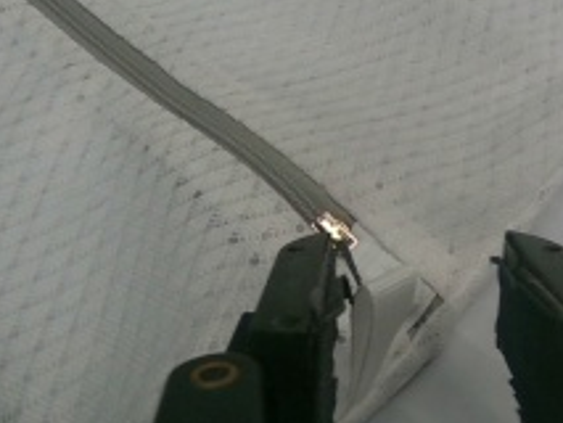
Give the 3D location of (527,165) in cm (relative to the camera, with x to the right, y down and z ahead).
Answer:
(6.4, -1.2, 14.4)

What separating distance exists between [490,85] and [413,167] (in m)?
0.036

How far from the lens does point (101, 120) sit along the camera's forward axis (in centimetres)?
15.9

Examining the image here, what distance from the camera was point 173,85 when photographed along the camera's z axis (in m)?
0.169

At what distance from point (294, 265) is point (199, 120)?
0.079 meters

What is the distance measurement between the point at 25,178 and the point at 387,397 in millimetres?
103

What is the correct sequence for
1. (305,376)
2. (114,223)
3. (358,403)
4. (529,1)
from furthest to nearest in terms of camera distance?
(529,1) → (114,223) → (358,403) → (305,376)

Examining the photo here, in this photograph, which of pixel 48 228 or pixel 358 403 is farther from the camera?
pixel 48 228

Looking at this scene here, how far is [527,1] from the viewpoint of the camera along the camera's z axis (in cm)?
16.7

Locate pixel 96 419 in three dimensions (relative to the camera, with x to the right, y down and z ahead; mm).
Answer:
(-36, 41, 117)

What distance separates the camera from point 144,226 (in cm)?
14.1

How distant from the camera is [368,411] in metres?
0.124

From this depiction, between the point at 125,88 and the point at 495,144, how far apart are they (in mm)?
102

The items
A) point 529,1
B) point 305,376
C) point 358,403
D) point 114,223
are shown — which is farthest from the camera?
point 529,1

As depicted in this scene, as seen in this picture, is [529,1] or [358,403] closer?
[358,403]

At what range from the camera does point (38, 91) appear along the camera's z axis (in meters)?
0.166

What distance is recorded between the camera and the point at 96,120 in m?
0.159

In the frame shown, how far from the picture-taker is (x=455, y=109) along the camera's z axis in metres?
0.155

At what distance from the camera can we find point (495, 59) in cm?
16.0

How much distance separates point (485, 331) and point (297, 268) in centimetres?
5.8

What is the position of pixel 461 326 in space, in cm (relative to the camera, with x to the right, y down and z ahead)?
(4.0, 2.6, 12.3)

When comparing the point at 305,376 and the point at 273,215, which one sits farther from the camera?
the point at 273,215

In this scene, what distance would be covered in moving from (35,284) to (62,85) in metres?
0.060
